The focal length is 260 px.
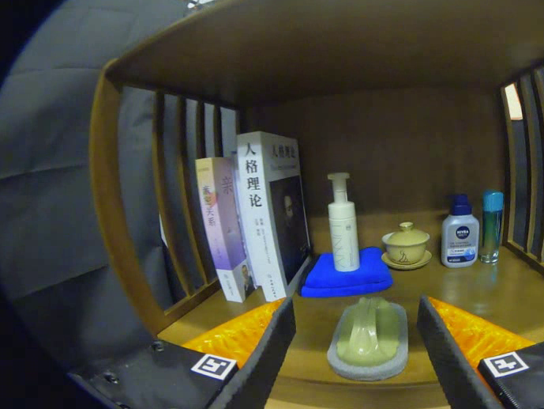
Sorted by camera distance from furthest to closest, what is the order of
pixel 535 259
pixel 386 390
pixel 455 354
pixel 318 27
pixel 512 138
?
pixel 512 138
pixel 535 259
pixel 318 27
pixel 386 390
pixel 455 354

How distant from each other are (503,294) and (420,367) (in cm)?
17.8

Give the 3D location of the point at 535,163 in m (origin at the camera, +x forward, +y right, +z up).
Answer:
(0.226, 0.375, 0.072)

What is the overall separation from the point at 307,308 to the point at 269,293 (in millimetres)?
59

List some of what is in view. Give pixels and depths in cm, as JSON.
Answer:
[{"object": "cabinet", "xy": [362, 39], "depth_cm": 22.2}, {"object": "blue cloth", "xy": [348, 278], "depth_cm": 34.3}, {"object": "pump bottle", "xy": [343, 232], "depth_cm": 38.2}, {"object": "lidded cup", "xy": [406, 246], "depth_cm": 34.9}]

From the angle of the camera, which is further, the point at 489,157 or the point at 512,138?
the point at 489,157

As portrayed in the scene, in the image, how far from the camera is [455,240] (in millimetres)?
320

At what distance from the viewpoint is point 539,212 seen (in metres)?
0.23

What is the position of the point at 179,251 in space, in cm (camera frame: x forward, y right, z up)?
(35.8, -14.0, -7.6)

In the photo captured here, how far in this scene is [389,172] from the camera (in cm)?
43.1

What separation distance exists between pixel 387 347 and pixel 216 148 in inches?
16.74

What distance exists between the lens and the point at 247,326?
0.386ft

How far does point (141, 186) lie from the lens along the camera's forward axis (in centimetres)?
79.8

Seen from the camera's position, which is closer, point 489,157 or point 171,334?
point 171,334

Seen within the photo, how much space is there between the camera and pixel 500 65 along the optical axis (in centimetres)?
20.7

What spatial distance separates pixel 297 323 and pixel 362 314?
11.1 cm

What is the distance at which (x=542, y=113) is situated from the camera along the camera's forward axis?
178mm

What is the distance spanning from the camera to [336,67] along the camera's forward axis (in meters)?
0.31
